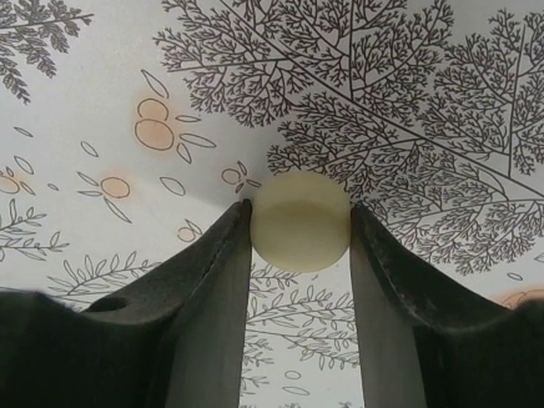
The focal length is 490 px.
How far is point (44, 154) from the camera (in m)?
0.14
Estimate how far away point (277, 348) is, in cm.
18.7
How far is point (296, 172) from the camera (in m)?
0.14
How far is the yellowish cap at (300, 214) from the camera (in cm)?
14.4
